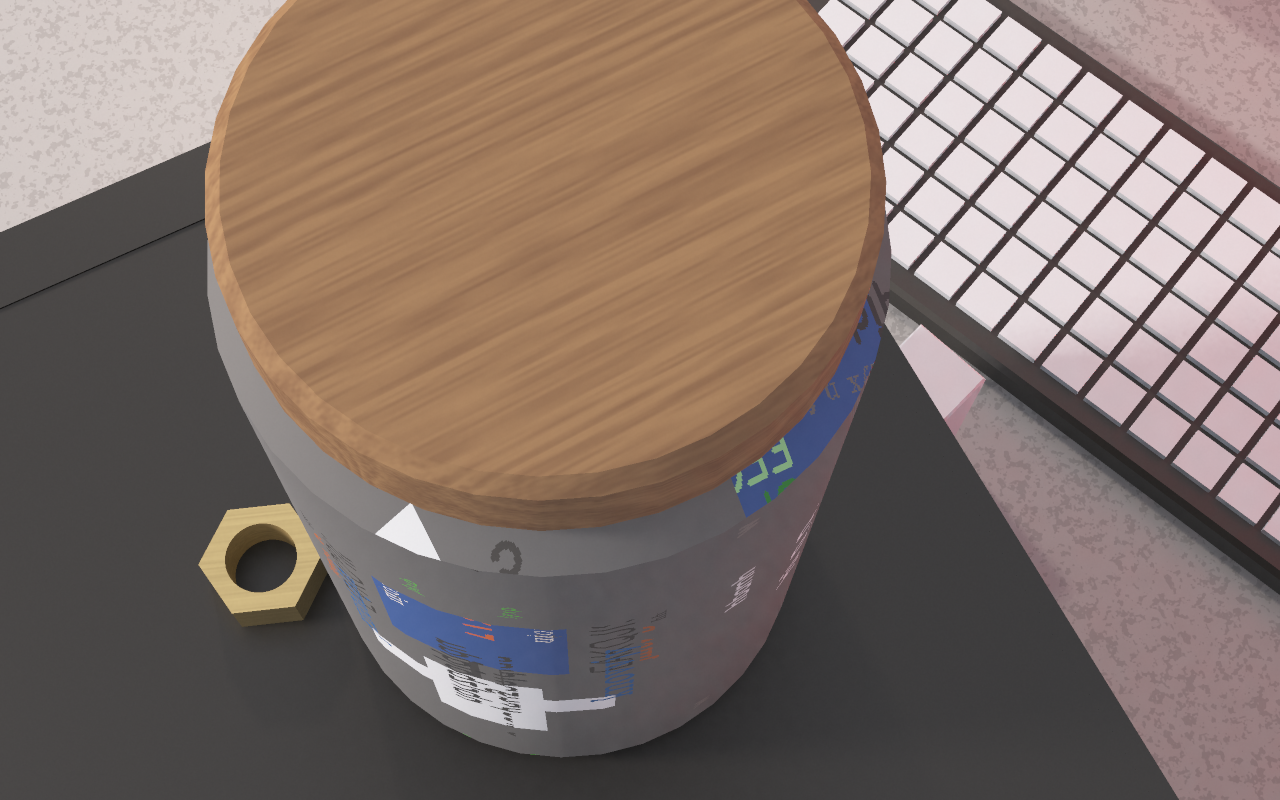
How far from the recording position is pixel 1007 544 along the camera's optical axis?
13.32 inches

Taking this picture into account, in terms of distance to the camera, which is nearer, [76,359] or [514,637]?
[514,637]

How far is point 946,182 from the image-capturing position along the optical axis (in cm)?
68.0

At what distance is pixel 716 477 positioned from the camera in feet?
0.65

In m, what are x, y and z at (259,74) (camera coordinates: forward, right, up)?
(0.205, -0.043, 0.037)

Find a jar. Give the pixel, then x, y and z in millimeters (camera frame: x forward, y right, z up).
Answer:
[551,333], at (194, -9, 7)

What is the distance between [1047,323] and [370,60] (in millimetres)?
486

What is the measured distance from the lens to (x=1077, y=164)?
2.241ft

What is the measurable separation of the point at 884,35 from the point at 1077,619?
234 mm

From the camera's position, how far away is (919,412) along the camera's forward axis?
0.35 m

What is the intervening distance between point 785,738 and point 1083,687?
0.06m

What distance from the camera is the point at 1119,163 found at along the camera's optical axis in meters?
0.68

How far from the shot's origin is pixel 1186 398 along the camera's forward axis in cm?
64.9

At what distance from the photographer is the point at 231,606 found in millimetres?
320

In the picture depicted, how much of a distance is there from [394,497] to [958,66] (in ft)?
1.76

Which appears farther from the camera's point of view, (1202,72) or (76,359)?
(1202,72)

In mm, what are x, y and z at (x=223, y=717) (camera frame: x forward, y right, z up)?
(323, -74, -57)

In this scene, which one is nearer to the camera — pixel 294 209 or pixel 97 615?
pixel 294 209
